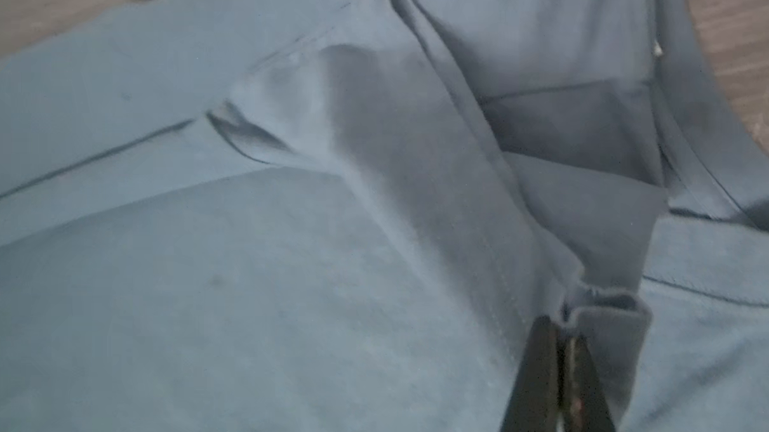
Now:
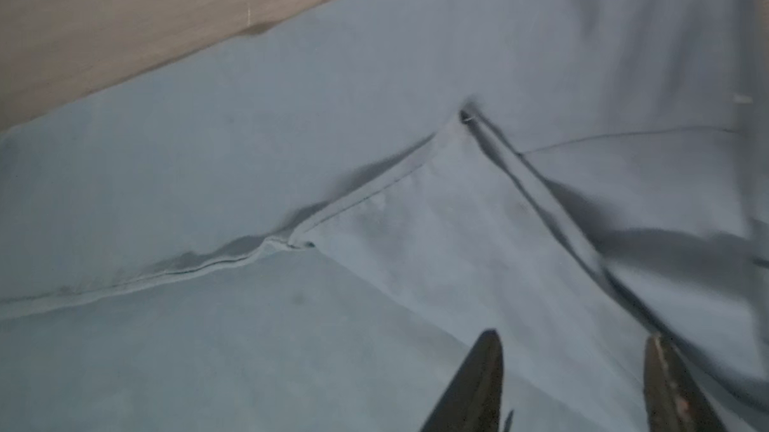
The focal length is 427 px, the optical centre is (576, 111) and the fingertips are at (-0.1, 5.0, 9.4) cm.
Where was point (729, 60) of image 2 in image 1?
[643, 10]
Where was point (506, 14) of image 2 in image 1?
out of view
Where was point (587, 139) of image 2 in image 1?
[504, 97]
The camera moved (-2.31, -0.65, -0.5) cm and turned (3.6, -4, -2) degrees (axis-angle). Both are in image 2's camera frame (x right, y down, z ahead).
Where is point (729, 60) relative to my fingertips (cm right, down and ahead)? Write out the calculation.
Match in image 1: (643, 10)
Lens distortion: small
Without the rotation = (643, 10) rotated by (-3.6, 4, 2) degrees = (676, 40)
Shift in x = 676 - 729 = -53 px
Pixels from centre = 676 - 576 = 100 px
Depth = (focal length * move right - pixels from centre * move ahead) / shift = (427 * (-2.31) - 100 * (-0.5)) / (-53) = (-986.37 - (-50)) / (-53) = -936.37 / (-53) = 17.7 cm
Right of the camera = (x - centre x) * depth / focal length = (729 - 576) * 17.7 / 427 = 6.3 cm
Down from the camera = (y - centre y) * depth / focal length = (60 - 111) * 17.7 / 427 = -2.1 cm
From the fingertips = (right, down, depth) - fingertips = (6.3, -2.1, 17.7) - (-0.1, 5.0, 9.4) = (6.4, -7.1, 8.3) cm
Would the fingertips close on that exact spot? no
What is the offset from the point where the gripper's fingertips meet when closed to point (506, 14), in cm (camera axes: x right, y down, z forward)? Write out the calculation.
Match in image 1: out of view, so can't triangulate
Depth by eye ≈ 21.8 cm
Right of the camera ≈ -3.6 cm
Down from the camera ≈ -4.6 cm
From the fingertips = (right, down, depth) - fingertips = (-3.6, -4.6, 21.8) - (-0.1, 5.0, 9.4) = (-3.5, -9.6, 12.4) cm
Would the fingertips close on that exact spot? no
